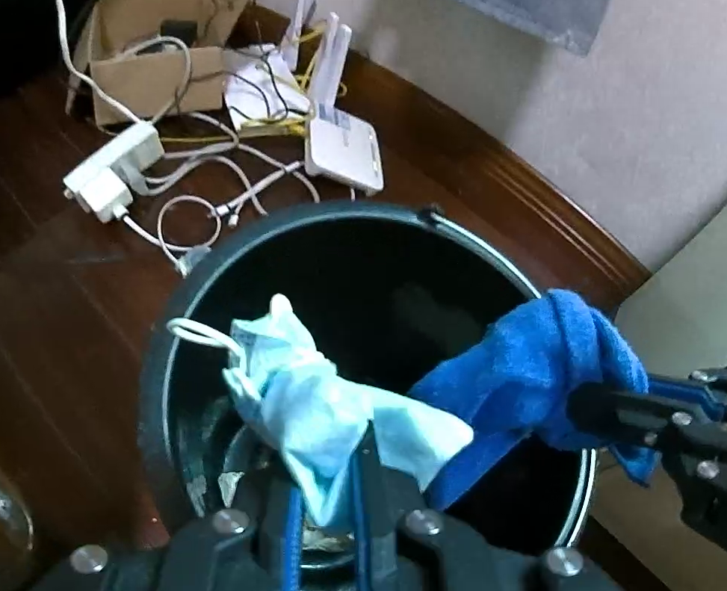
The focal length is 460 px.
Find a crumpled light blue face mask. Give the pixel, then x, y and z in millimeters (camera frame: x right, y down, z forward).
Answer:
(316, 398), at (-11, 24, 103)

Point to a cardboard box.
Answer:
(149,62)

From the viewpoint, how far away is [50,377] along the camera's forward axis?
0.382 meters

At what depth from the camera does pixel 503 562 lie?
0.231 feet

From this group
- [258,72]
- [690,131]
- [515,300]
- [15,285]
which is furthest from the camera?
[258,72]

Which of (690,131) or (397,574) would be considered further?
(690,131)

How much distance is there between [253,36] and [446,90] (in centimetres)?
41.2

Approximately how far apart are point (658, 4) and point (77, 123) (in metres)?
0.838

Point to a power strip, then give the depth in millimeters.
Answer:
(111,172), 472 millimeters

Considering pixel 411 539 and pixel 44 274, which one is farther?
pixel 44 274

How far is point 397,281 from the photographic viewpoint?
31.4 centimetres

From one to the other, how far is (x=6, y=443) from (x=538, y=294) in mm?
485

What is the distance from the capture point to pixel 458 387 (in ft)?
0.544

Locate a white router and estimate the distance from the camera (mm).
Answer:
(342, 149), 611 mm

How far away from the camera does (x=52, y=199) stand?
489 millimetres

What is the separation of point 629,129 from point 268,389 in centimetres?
63.4

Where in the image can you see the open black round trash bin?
(188, 317)

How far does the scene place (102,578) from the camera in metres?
0.055

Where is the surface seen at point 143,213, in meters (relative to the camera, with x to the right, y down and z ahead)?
(-0.269, -0.104, 0.509)

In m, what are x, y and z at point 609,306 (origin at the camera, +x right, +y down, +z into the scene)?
(0.399, 0.014, 0.662)

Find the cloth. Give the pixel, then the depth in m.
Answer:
(532, 361), 0.153 m

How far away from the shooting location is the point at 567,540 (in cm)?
18.7

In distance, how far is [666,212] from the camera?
22.08 inches
